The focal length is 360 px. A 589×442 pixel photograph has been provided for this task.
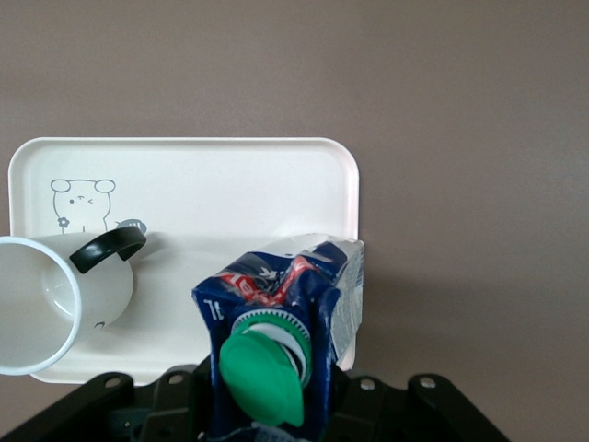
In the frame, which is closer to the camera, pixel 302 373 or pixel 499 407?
pixel 302 373

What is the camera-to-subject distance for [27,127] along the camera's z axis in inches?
12.54

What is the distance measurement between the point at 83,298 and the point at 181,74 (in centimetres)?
20.1

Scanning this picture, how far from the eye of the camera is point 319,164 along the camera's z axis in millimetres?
311

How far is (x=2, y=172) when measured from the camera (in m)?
0.322

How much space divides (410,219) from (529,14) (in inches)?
7.92

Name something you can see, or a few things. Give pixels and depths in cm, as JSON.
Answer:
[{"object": "milk", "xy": [284, 294], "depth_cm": 12.2}, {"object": "green cap", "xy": [268, 373], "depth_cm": 10.7}]

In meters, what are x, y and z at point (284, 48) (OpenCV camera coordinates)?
(-0.010, -0.152, 0.309)

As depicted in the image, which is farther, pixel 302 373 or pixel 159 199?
pixel 159 199

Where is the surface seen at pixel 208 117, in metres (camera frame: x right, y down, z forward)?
(-0.078, -0.093, 0.314)

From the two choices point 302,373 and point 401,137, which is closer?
point 302,373

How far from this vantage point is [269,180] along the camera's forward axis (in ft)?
1.030

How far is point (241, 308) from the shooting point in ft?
0.382

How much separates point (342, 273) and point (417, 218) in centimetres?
17.4

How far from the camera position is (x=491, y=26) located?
0.993 feet

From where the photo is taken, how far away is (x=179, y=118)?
31.4 cm

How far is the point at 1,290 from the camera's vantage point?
26.5 cm

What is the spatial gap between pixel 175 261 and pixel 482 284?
27.5 centimetres
